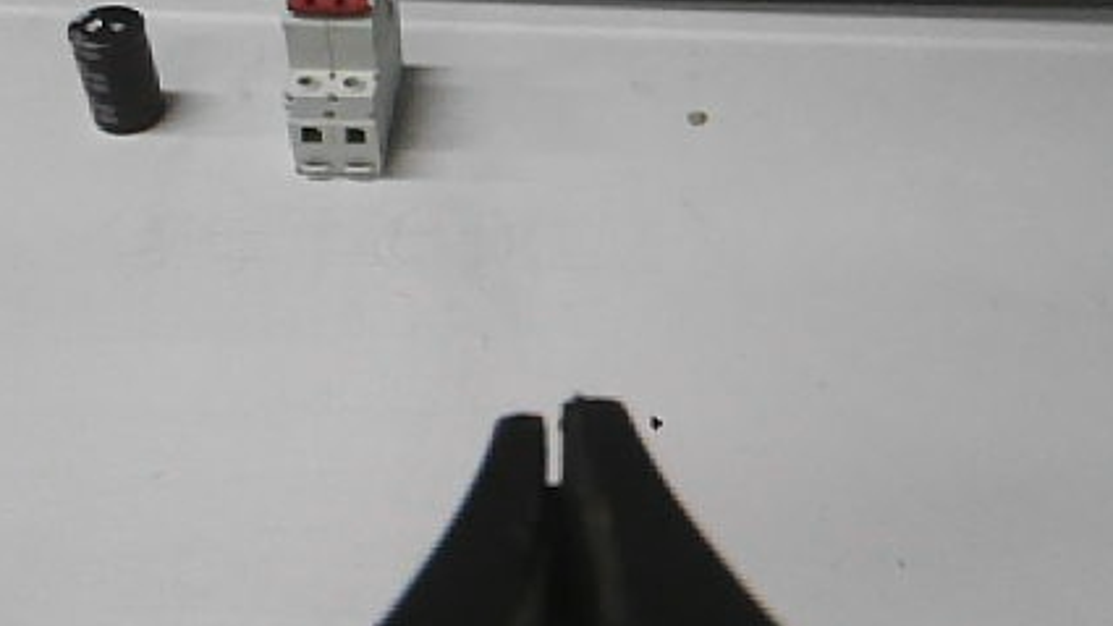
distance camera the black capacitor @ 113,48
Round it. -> Maybe 51 cm.
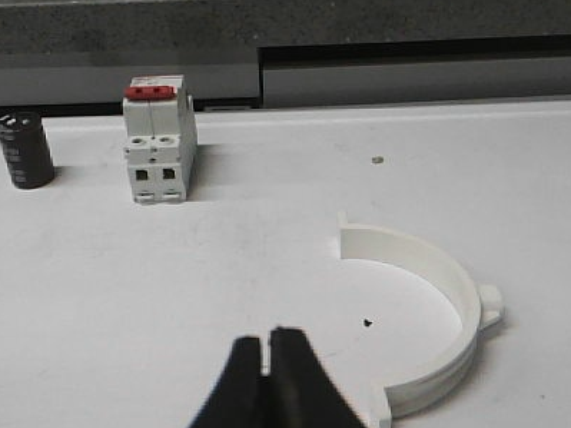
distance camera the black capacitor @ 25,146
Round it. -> Maybe 47 cm.
